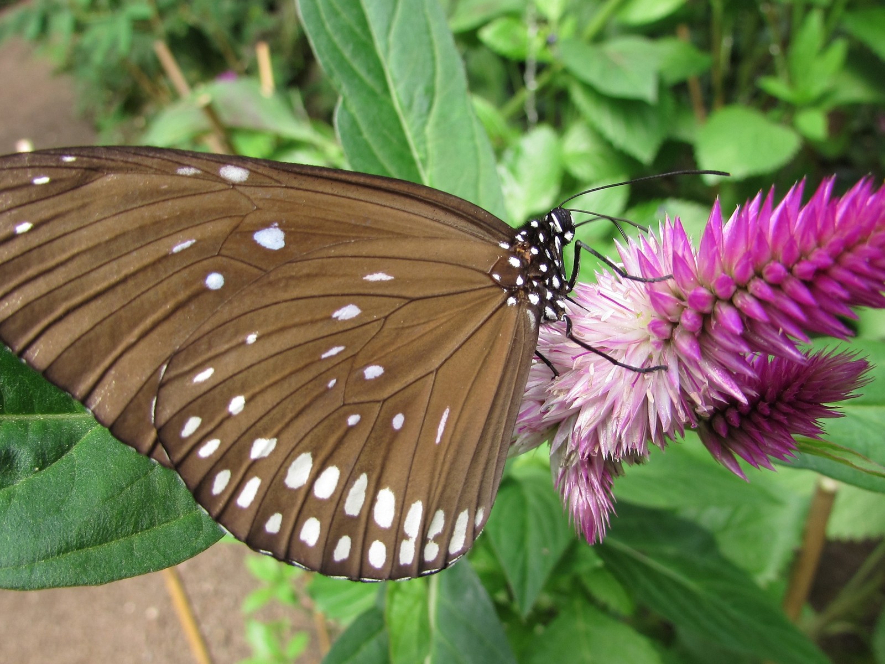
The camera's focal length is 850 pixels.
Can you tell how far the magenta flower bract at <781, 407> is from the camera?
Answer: About 8.1cm
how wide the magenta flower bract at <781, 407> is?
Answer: About 1.0cm
